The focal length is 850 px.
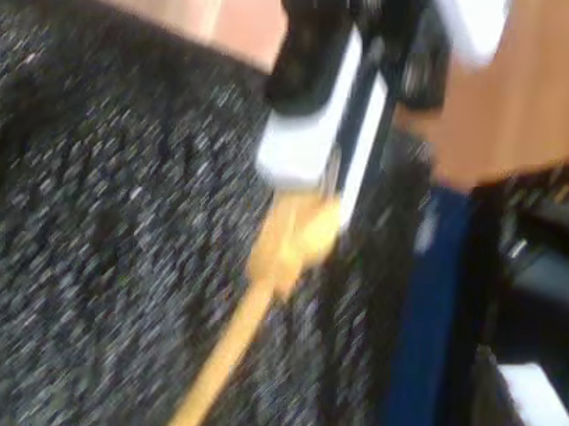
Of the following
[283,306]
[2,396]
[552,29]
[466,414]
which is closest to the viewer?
[2,396]

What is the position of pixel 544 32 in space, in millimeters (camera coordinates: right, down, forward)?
(374, -261, 1241)

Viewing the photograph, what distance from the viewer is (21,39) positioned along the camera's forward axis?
18.77 inches

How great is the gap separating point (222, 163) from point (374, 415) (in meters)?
0.20

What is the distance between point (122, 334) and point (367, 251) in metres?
0.18

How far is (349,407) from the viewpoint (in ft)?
1.87

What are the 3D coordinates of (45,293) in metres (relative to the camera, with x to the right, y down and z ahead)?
(-0.135, 0.045, 0.477)

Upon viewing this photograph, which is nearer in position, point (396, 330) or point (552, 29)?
point (396, 330)

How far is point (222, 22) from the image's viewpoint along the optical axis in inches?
26.34

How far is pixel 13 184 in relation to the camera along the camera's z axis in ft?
1.54

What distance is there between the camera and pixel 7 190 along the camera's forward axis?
46.9 cm

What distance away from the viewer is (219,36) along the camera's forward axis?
668 millimetres

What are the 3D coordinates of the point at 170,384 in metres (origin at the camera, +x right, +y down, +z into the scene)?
(-0.068, 0.102, 0.512)

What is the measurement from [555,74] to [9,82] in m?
0.96

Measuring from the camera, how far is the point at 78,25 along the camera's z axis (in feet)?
1.62

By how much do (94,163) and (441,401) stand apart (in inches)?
11.84

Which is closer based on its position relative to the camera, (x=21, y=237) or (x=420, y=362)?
(x=21, y=237)

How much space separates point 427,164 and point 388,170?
3.8 cm

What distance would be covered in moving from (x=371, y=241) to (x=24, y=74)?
25.6cm

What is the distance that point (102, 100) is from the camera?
49.9 centimetres

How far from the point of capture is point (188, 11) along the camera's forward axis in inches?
25.85

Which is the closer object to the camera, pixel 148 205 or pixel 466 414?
pixel 148 205

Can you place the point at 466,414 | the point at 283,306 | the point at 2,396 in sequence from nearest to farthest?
the point at 2,396 → the point at 283,306 → the point at 466,414
